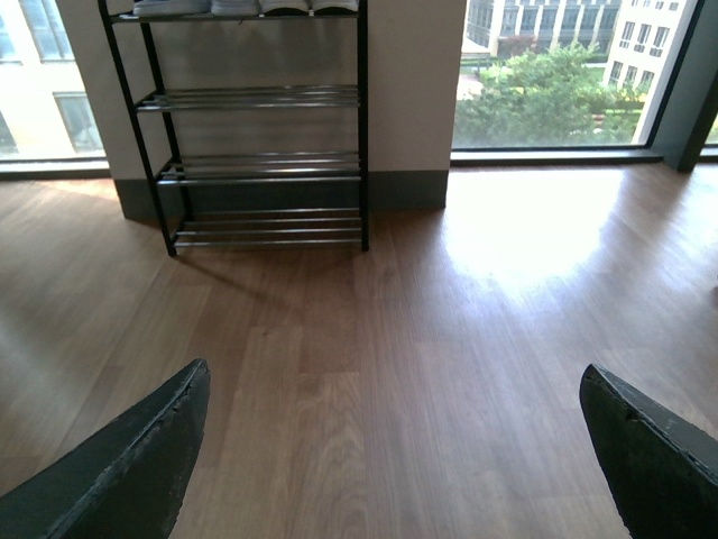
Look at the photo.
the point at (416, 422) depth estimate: 27.6 in
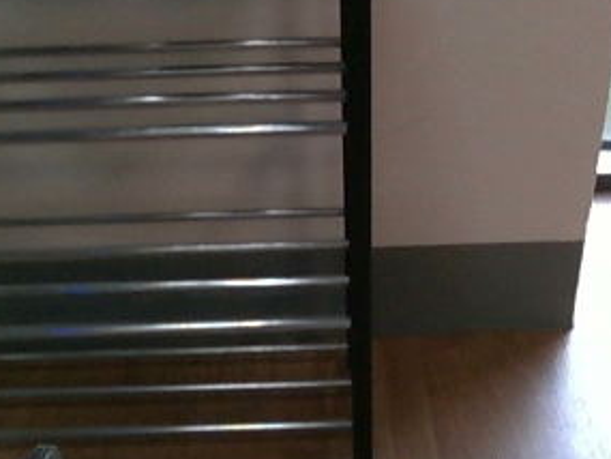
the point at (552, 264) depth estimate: 35.8 in
